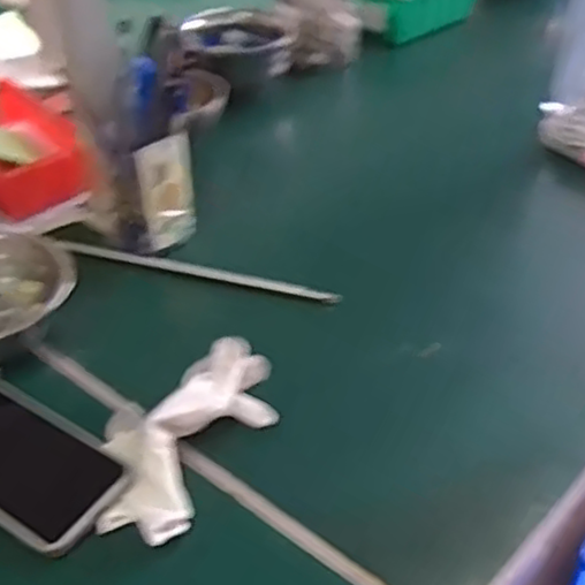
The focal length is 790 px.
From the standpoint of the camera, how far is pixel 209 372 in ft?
1.724

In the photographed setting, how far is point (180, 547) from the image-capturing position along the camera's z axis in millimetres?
440

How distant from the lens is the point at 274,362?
1.833 feet

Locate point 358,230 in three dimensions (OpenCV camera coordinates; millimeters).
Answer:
(63, -54, 783)

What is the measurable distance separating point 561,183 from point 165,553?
22.03 inches

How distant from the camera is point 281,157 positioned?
2.823ft

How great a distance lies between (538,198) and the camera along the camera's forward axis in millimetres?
817

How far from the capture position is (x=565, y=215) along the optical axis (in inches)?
31.26

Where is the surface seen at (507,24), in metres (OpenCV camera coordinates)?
(0.298, -0.362, 1.184)

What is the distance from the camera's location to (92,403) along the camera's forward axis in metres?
0.599

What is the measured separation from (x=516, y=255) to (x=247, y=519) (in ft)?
1.434

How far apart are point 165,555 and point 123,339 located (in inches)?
7.55

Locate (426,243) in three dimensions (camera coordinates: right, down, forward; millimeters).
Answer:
(128, -42, 778)

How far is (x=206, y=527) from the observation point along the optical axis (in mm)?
448

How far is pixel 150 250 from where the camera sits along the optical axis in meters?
0.663

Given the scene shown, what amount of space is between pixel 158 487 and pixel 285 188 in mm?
429

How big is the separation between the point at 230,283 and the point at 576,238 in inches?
14.28
